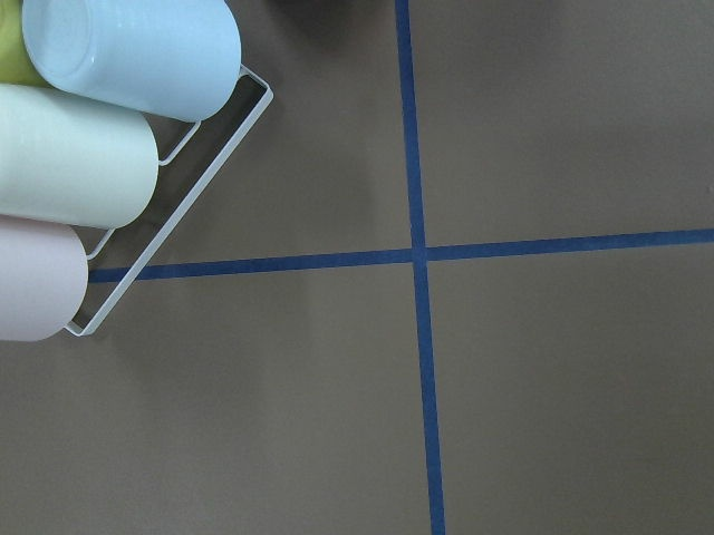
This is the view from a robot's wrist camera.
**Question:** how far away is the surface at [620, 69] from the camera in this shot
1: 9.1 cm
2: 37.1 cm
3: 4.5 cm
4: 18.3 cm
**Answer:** 2

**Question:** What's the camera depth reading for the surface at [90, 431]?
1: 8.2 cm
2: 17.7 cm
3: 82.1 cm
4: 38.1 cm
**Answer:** 4

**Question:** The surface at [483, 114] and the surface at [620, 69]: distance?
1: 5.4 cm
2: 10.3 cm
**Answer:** 2

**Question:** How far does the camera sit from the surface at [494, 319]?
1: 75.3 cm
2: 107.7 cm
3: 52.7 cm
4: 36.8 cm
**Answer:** 4

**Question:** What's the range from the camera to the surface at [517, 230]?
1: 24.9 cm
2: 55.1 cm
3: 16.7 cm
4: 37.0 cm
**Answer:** 4

